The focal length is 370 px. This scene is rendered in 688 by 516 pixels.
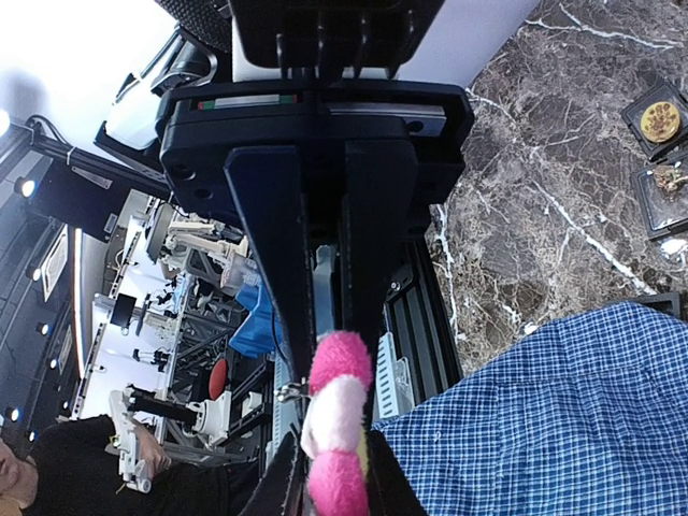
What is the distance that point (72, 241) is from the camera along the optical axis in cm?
416.7

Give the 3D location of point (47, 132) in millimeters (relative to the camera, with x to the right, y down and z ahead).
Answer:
(-615, -270, 594)

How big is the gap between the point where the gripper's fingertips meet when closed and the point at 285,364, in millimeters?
763

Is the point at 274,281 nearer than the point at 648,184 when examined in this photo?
Yes

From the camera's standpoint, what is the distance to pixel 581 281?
29.2 centimetres

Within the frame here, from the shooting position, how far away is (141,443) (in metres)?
0.799

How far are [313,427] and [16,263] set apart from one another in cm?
527.7

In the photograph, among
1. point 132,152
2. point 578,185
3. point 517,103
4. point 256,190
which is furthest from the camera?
point 517,103

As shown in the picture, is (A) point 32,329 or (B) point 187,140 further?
(A) point 32,329

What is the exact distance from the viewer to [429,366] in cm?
43.4

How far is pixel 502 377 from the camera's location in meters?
0.235

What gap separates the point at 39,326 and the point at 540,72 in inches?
229.42

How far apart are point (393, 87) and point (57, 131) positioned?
2.648 ft

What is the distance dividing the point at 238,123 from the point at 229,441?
1077mm

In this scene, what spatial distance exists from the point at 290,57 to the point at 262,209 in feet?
0.130

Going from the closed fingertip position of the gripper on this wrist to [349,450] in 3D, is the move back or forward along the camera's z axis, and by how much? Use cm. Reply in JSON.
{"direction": "back", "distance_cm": 2.9}

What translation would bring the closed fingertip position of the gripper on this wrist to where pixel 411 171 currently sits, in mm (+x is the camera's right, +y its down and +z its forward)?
(20, -75, 2)

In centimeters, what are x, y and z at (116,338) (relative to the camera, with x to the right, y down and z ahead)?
(-221.2, 80.8, 324.7)

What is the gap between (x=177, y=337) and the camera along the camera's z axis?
129.34 inches

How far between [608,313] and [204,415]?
1.048 meters

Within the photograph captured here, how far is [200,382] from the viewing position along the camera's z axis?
339.8 centimetres

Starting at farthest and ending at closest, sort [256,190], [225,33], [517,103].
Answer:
[517,103]
[225,33]
[256,190]

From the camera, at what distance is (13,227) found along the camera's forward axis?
3.304m

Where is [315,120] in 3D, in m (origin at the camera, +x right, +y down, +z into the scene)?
(-0.005, -0.038, 0.096)

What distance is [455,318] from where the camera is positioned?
0.427 meters

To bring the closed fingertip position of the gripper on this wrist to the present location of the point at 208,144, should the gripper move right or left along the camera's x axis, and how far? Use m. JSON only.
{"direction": "left", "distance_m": 0.034}

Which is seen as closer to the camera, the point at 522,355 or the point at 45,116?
the point at 522,355
